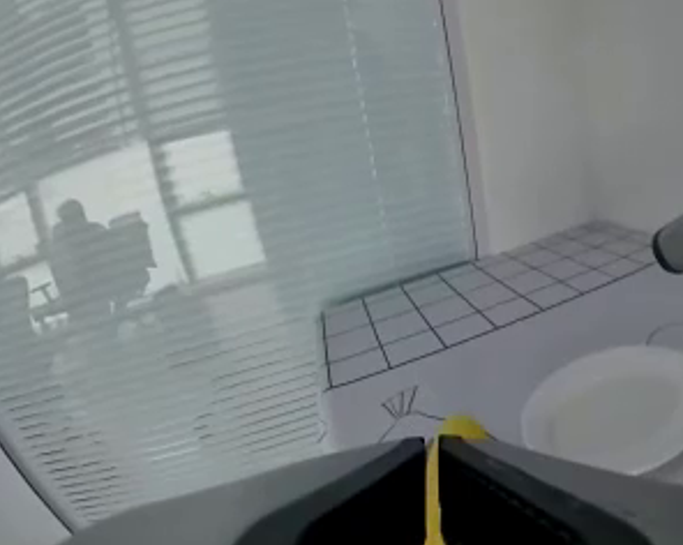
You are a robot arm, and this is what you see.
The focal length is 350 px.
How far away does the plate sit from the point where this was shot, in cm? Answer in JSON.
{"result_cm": 21.2}

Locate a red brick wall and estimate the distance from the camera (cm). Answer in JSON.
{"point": null, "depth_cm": null}

